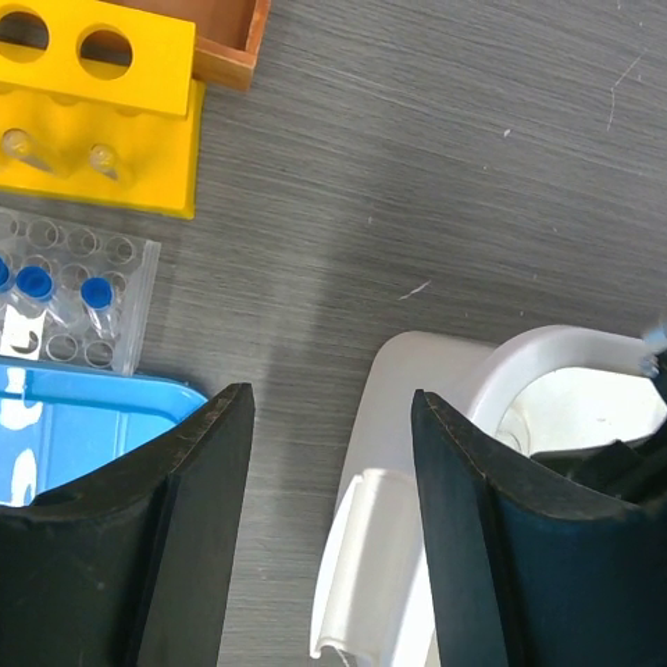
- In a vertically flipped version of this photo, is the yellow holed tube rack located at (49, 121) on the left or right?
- left
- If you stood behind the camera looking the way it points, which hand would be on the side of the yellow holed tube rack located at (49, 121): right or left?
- left
